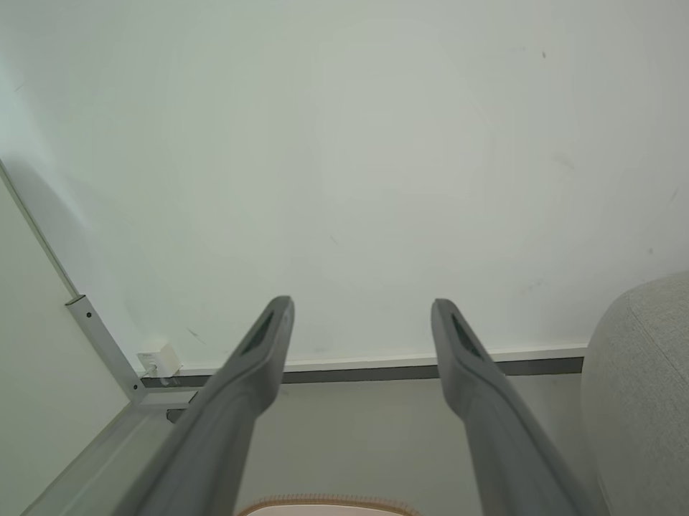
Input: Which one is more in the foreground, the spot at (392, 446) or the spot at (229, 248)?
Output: spot at (392, 446)
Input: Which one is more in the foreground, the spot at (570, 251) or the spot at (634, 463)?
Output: spot at (634, 463)
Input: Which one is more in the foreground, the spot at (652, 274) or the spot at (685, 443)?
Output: spot at (685, 443)
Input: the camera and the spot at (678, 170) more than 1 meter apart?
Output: no
